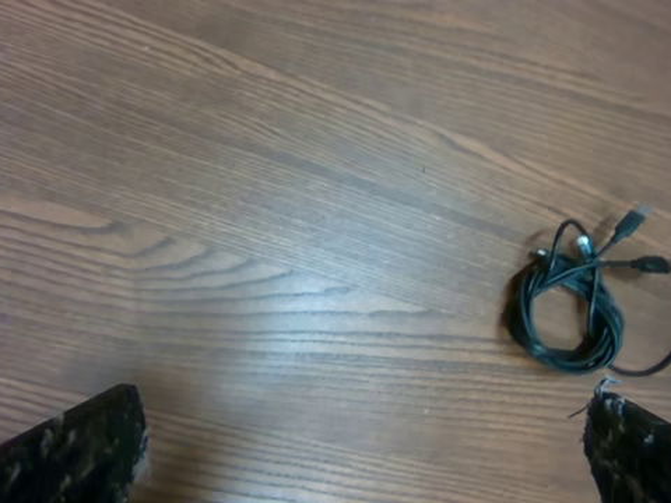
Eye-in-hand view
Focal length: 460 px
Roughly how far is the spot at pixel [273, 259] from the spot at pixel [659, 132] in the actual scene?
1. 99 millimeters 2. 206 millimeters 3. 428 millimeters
3. 428 millimeters
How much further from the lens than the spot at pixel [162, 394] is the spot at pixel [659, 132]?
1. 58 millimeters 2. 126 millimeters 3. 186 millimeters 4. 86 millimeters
2. 126 millimeters
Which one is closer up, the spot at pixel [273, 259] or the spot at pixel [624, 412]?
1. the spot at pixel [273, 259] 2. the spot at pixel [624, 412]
2. the spot at pixel [624, 412]
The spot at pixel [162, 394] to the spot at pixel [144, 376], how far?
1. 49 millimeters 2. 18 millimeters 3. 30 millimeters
2. 18 millimeters
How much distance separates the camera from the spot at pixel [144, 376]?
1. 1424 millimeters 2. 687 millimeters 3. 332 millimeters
3. 332 millimeters
